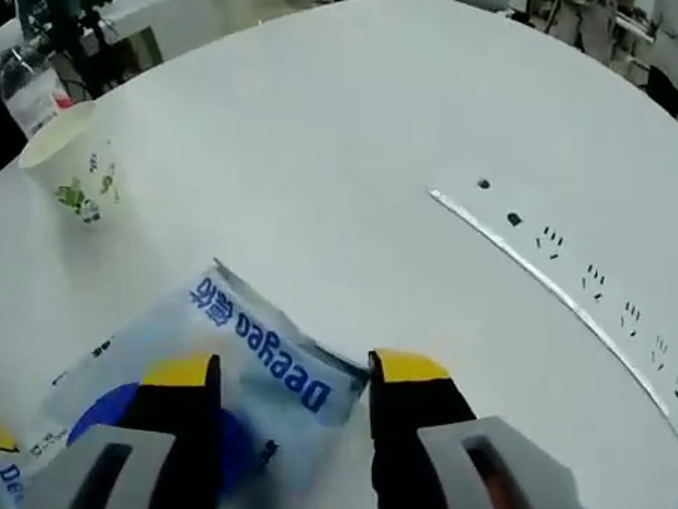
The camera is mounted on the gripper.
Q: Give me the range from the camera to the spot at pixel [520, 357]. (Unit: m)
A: 0.136 m
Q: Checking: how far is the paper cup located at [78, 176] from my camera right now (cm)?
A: 14.4 cm
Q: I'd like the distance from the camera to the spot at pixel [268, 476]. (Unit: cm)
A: 10.4 cm
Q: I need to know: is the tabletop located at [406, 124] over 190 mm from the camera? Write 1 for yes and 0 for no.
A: 1
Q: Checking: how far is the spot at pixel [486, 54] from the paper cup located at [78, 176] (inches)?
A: 18.8 in
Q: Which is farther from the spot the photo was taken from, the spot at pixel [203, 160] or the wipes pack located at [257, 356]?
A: the spot at pixel [203, 160]
